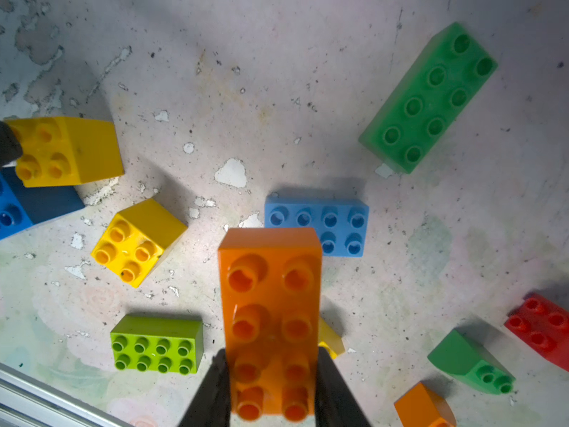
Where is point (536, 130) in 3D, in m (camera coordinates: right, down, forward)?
(0.153, -0.047, 0.161)

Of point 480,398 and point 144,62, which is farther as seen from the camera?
point 480,398

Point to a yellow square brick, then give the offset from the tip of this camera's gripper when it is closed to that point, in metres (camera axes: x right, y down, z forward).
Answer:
(69, 152), offset (-0.103, -0.083, 0.022)

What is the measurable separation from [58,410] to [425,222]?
14.14 inches

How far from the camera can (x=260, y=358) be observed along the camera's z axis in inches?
3.06

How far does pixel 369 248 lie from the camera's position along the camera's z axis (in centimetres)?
17.7

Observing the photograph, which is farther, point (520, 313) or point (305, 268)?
point (520, 313)

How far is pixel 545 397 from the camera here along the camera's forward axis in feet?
0.716

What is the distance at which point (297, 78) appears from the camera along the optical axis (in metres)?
0.147

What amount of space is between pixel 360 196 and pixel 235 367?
12.6cm

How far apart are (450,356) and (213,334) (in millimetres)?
183

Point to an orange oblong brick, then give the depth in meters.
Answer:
[269, 288], 0.073 meters

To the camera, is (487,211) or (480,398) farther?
(480,398)

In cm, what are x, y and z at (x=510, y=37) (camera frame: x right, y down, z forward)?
(12.6, -9.2, 14.7)

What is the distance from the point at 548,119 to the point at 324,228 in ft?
0.485

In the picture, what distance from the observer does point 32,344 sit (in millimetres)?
188

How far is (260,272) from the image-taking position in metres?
0.072

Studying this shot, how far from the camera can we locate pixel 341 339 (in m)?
0.192

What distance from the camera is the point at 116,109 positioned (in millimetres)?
146
